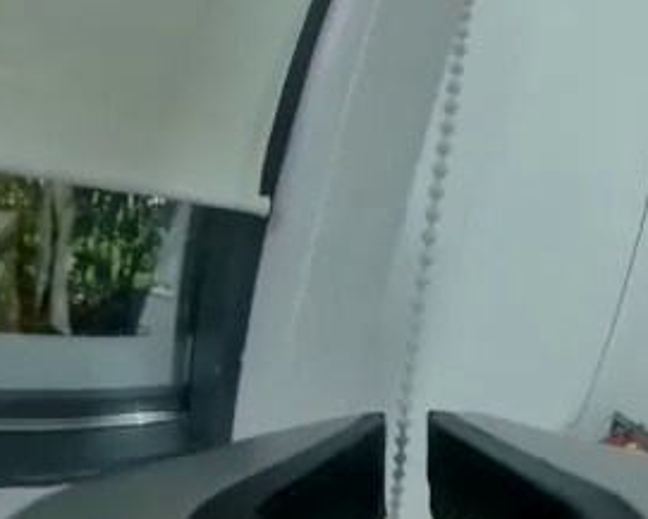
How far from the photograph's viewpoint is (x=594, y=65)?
33.3cm

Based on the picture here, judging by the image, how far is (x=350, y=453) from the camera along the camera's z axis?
0.311 ft

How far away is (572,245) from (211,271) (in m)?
0.534

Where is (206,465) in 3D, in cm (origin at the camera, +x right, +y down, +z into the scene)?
(-3.2, 5.2, 8.8)

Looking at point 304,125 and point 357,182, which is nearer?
point 357,182

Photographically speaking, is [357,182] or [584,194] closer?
[357,182]

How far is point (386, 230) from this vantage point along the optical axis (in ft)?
0.906

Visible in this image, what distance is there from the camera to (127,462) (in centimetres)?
51.6

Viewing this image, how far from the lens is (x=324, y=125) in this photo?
36.6cm

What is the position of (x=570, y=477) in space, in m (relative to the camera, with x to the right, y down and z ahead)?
(0.047, 0.046, 0.056)

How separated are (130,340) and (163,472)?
0.636 metres

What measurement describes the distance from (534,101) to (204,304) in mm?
515

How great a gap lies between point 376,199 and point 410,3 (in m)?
0.177

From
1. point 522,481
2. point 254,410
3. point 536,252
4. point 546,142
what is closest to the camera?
point 522,481

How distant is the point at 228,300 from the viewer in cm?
47.3

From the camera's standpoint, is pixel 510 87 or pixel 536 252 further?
pixel 536 252

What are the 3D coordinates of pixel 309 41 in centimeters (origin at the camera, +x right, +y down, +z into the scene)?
(-2.6, -25.6, 39.3)

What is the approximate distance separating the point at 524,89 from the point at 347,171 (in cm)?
18.4

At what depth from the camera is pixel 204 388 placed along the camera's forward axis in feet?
1.829

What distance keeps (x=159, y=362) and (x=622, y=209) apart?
93.7 centimetres

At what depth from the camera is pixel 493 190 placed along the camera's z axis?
11.82 inches

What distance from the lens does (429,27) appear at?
24.3 cm

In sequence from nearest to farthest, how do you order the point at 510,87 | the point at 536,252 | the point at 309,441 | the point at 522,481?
the point at 522,481
the point at 309,441
the point at 510,87
the point at 536,252
